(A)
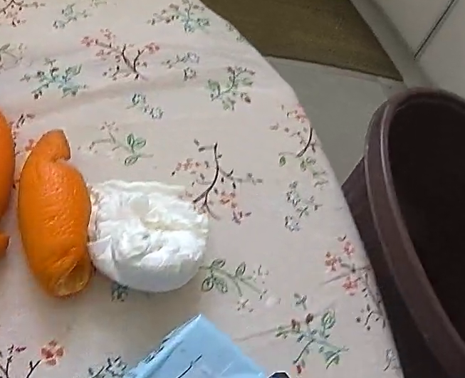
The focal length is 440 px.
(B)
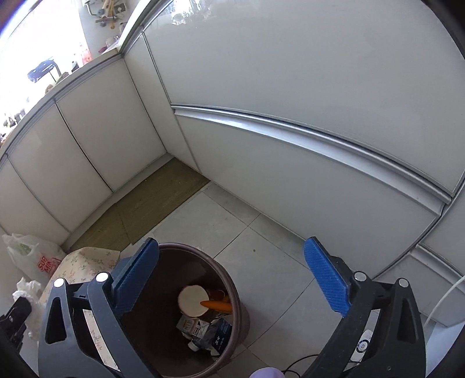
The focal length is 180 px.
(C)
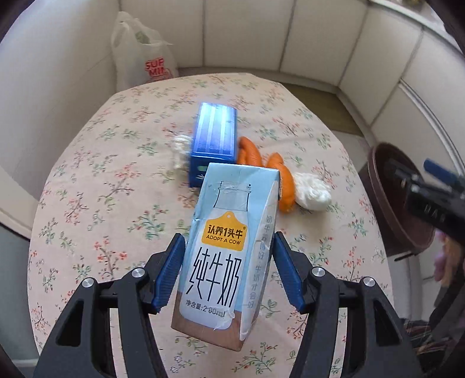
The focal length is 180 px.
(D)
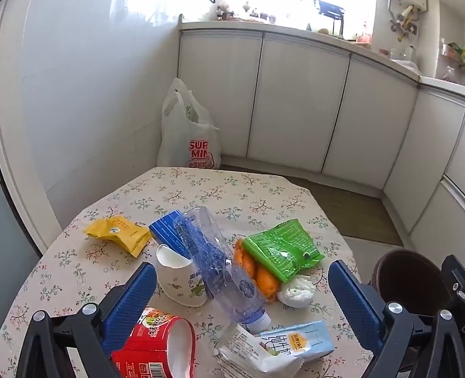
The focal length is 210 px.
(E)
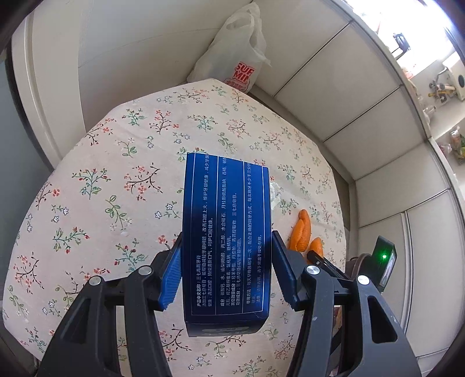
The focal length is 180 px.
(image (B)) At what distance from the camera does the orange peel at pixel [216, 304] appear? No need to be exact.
14 inches

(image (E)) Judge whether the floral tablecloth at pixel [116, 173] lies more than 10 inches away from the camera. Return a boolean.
false

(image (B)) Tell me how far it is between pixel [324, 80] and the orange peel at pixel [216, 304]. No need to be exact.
18 inches

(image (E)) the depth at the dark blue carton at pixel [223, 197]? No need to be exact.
4 inches

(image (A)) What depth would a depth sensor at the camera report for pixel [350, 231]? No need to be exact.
11 inches

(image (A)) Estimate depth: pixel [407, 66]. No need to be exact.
34 inches

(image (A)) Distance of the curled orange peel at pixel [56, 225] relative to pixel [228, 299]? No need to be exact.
4 inches

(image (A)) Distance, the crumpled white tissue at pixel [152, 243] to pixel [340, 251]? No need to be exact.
5 inches

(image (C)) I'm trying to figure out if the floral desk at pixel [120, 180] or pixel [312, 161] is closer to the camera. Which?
the floral desk at pixel [120, 180]

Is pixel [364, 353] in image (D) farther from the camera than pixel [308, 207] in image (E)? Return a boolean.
false

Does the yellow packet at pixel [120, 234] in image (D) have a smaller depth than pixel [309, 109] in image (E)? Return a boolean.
true

